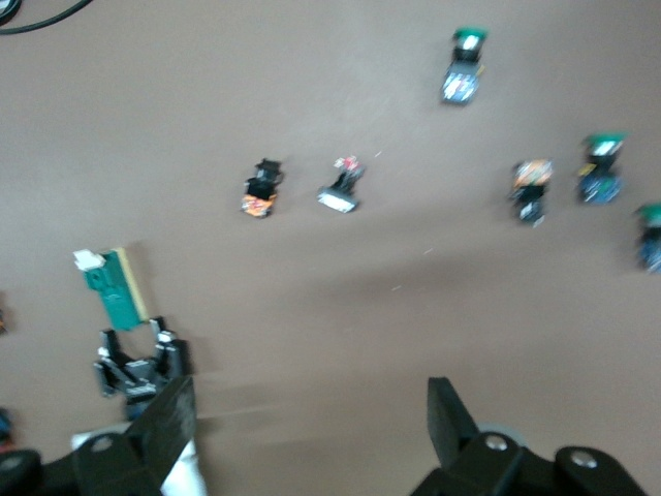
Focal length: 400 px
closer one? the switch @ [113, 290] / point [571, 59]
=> point [571, 59]
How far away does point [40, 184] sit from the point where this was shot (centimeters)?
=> 59.2
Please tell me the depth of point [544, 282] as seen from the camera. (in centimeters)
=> 52.3
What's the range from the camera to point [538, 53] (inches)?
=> 18.3
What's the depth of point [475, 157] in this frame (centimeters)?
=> 50.0
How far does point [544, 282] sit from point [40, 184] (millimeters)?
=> 733
